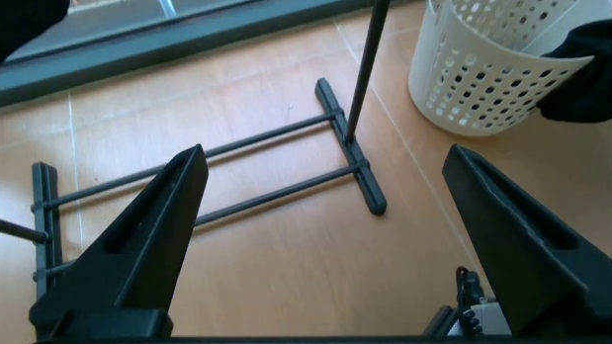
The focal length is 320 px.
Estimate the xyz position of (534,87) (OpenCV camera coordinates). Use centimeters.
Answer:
(48.7, -18.0, 67.8)

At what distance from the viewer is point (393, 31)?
1.08 meters

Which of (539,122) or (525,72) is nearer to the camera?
(525,72)

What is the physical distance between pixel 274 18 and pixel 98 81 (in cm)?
57.6

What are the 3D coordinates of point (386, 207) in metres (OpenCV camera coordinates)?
(0.202, 0.087, 0.811)

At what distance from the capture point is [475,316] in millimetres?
484

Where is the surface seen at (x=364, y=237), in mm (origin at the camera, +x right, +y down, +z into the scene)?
(145, 161, 795)

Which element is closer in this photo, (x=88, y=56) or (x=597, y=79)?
(x=597, y=79)

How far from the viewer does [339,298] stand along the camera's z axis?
736mm

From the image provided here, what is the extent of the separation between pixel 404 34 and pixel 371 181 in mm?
574

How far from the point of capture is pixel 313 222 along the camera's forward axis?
809 millimetres

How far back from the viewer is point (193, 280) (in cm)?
74.9

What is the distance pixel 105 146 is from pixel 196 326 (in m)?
0.55

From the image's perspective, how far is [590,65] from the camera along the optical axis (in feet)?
2.01

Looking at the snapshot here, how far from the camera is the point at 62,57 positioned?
3.056 feet

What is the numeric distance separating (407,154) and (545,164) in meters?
0.38

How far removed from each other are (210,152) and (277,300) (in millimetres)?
409

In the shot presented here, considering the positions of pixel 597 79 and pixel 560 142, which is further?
pixel 560 142

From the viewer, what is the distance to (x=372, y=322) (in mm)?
716

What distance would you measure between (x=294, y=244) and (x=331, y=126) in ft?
1.16

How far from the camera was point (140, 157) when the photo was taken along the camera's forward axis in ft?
2.87
